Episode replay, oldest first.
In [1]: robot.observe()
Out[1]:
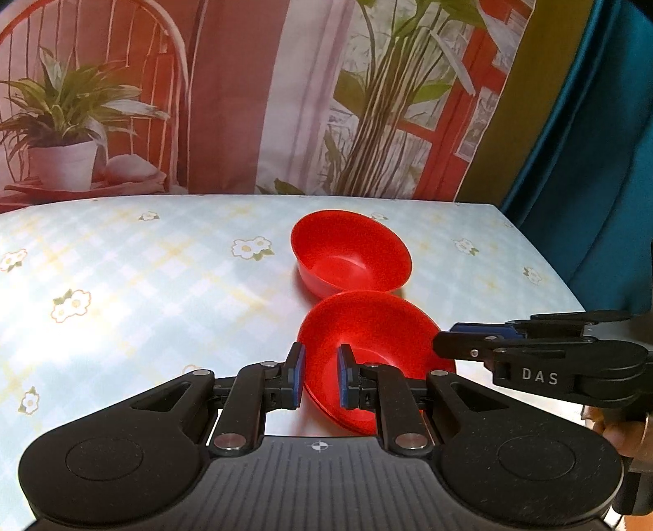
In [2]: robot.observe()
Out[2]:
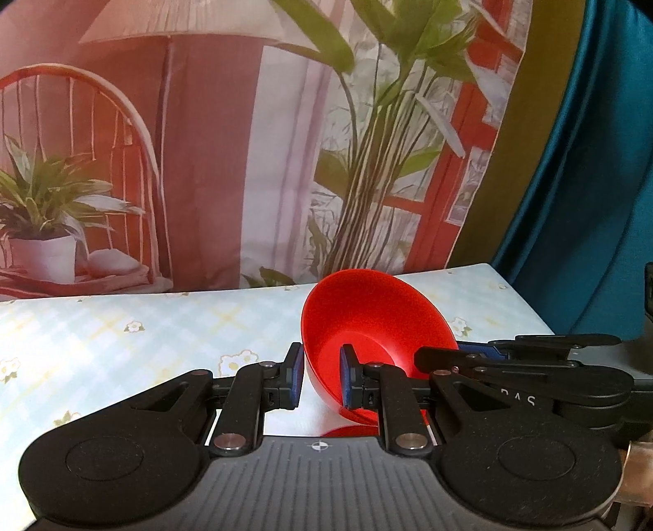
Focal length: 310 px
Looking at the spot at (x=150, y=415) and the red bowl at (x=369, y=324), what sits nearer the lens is the spot at (x=150, y=415).
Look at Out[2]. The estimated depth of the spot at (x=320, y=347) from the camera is 21.3cm.
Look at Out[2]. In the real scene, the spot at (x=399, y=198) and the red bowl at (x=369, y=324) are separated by 29.3cm, point to point.
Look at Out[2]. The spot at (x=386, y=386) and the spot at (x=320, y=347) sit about 13.0cm from each other.
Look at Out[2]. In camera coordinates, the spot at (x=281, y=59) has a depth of 30.3cm.
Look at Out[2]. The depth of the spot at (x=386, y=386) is 8.7cm.
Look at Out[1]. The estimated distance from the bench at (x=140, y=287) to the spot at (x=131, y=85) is 29.3cm.
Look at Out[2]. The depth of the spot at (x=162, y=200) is 36.9cm.
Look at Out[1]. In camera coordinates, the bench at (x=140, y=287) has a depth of 25.9cm.
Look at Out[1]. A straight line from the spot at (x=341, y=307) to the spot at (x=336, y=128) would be 33.3cm long.
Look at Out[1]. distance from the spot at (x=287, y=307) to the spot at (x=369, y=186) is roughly 33.5cm
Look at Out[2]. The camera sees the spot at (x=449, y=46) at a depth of 33.0cm.
